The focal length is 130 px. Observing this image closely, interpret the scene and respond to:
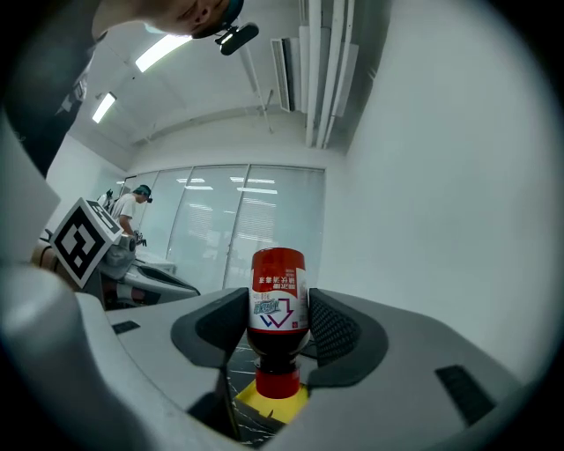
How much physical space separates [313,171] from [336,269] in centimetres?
126.4

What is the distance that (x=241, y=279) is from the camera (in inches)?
59.20

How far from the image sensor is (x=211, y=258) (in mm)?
1596

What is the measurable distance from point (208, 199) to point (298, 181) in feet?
4.286

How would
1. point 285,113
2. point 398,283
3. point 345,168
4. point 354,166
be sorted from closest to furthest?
point 398,283
point 354,166
point 345,168
point 285,113

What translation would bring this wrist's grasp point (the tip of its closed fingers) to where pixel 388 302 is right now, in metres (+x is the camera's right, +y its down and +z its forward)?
(0.569, 0.364, 0.423)

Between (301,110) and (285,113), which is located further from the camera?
(285,113)

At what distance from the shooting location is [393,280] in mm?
541

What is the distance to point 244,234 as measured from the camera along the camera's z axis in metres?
1.617

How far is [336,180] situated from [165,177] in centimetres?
305.0

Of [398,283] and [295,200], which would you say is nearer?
[398,283]

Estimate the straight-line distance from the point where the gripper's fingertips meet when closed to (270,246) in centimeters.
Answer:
146.3

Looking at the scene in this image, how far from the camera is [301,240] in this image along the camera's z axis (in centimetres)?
151.8

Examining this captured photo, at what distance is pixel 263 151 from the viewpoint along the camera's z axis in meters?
1.833

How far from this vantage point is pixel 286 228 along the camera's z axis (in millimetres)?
1570

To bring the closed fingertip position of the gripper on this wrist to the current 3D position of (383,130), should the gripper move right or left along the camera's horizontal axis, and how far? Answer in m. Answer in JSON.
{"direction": "right", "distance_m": 0.738}

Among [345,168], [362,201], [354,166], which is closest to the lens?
[362,201]

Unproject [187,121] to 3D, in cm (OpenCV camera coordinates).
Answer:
(-211.6, -230.3, 214.9)

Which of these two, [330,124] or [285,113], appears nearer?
[330,124]

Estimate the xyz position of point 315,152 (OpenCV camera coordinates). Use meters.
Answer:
(0.472, -1.012, 1.732)

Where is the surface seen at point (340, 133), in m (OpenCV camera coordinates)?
(0.930, -1.434, 1.767)

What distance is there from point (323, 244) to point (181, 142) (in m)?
3.390

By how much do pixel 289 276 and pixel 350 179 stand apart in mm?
1649

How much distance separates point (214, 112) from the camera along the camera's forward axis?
1828mm

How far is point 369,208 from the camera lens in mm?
924

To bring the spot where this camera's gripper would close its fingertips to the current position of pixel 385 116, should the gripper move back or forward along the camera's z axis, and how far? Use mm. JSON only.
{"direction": "forward", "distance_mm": 533}

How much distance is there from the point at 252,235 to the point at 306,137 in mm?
1514
